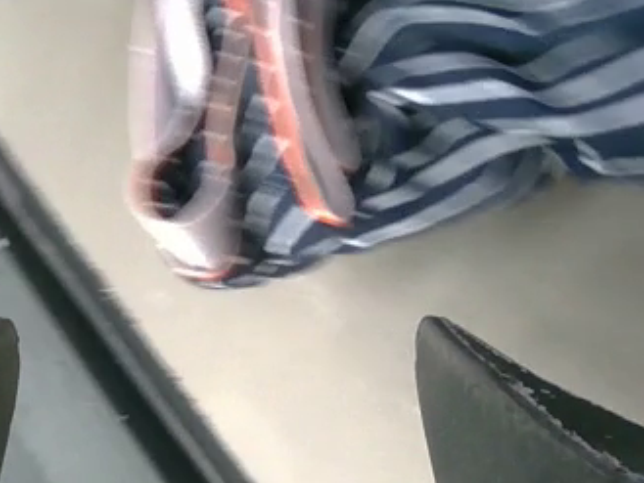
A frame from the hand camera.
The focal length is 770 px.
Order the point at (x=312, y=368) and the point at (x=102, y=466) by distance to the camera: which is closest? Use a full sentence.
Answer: Of the point at (x=312, y=368) and the point at (x=102, y=466), nearest the camera position is the point at (x=312, y=368).
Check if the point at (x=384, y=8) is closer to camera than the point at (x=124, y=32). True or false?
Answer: true
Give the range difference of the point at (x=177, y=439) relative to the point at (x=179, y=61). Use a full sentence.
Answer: The point at (x=177, y=439) sits deeper in the scene than the point at (x=179, y=61), by 9.7 cm.
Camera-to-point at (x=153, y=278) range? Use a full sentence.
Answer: Measured from the camera, the point at (x=153, y=278) is 24.1 cm away.
